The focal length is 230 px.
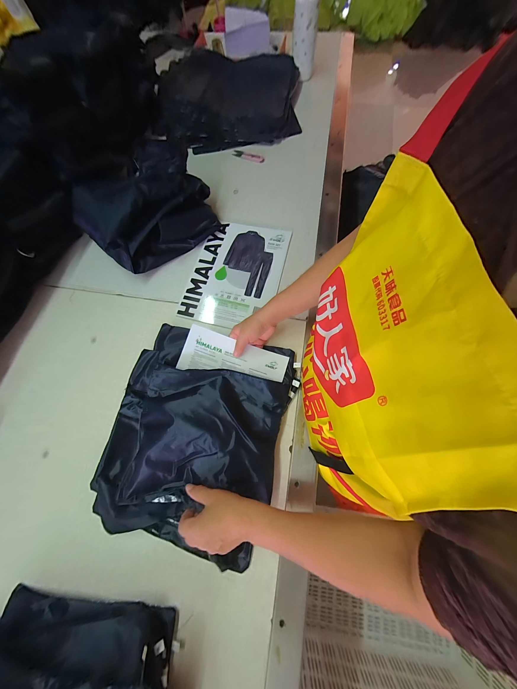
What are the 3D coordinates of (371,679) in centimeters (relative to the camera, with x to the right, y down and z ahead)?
(39.2, 115.8, 78.3)

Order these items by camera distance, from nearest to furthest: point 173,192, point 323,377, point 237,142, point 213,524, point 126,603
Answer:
point 323,377 → point 213,524 → point 126,603 → point 173,192 → point 237,142

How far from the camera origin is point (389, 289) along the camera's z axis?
0.676ft

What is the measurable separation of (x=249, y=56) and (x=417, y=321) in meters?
1.158

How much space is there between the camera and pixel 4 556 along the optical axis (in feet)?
1.292

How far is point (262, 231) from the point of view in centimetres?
58.1

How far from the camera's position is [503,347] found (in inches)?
5.09

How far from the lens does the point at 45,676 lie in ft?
0.932

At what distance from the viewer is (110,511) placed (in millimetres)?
383

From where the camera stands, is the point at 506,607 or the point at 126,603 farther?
the point at 126,603

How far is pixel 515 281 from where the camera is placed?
13.9 centimetres

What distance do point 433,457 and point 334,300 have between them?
0.178 meters

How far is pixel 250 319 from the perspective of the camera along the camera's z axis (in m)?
0.434

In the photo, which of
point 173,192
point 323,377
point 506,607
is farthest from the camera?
point 173,192

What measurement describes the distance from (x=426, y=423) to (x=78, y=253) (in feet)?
2.484

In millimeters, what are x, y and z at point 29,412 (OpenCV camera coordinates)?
(-466, 139, 461)

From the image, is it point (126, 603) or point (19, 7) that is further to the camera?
point (19, 7)

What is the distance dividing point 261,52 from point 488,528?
131.9cm

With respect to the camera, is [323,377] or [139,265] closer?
[323,377]

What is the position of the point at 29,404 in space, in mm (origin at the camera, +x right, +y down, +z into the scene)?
(-471, 123, 466)

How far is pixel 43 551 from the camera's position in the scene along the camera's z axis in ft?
1.269

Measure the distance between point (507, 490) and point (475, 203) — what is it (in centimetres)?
18.3

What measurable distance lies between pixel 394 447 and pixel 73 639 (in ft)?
1.658
